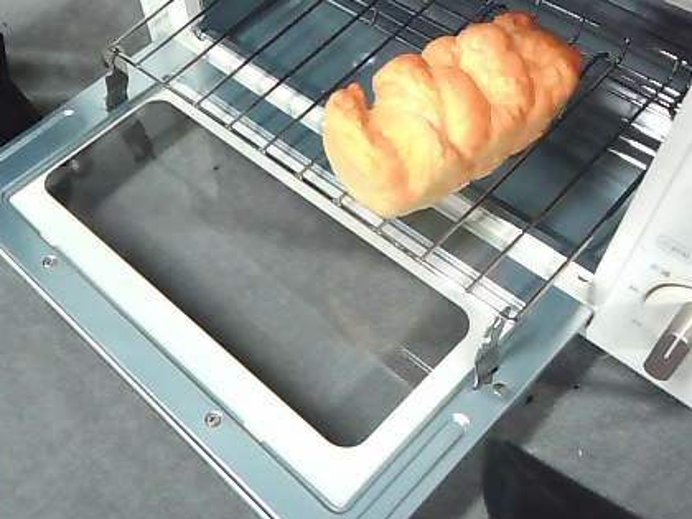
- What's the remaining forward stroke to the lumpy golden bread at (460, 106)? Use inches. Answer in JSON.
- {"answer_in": 7.6}
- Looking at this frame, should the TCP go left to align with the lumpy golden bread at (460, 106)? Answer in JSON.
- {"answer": false}
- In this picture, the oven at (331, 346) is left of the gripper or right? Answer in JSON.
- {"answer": "right"}
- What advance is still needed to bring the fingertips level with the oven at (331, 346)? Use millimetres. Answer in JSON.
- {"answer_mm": 240}
